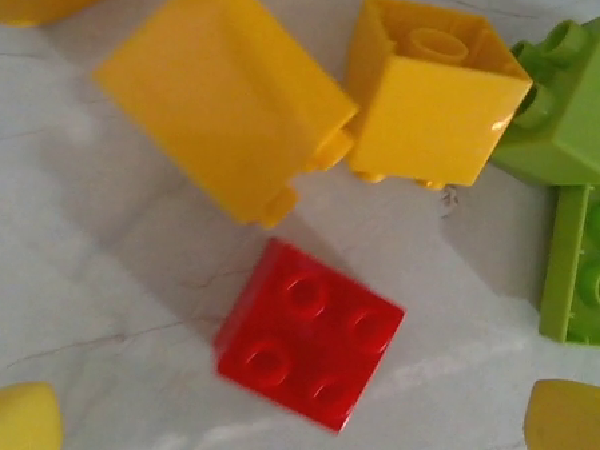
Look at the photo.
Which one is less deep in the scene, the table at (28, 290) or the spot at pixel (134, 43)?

The spot at pixel (134, 43).

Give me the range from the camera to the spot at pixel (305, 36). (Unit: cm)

Approx. 12.8 cm.

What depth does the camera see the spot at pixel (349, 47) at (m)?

Approx. 0.128 m.

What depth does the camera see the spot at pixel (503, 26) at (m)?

Approx. 0.138 m.

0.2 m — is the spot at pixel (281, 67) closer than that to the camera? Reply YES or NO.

YES.

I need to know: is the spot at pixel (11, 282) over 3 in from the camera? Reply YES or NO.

YES.

